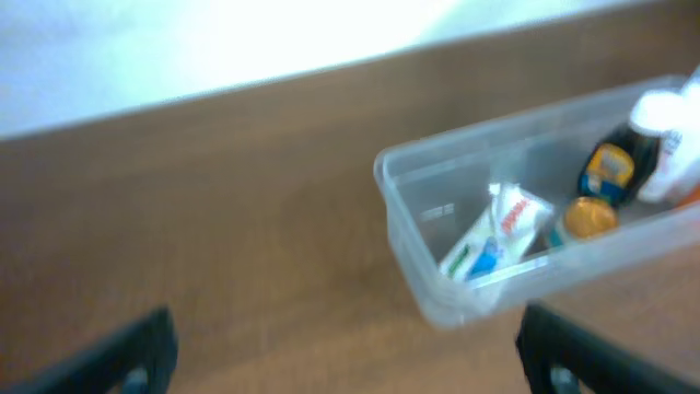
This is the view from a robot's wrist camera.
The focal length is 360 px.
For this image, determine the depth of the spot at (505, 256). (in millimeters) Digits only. 299
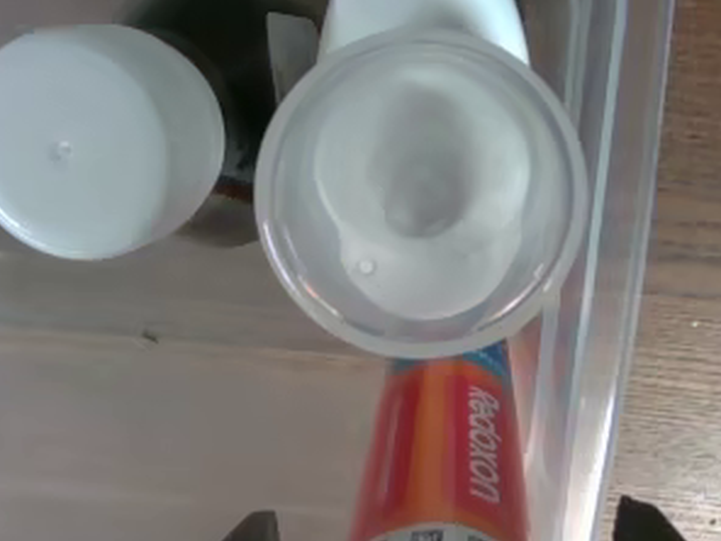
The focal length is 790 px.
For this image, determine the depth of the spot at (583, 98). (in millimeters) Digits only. 203
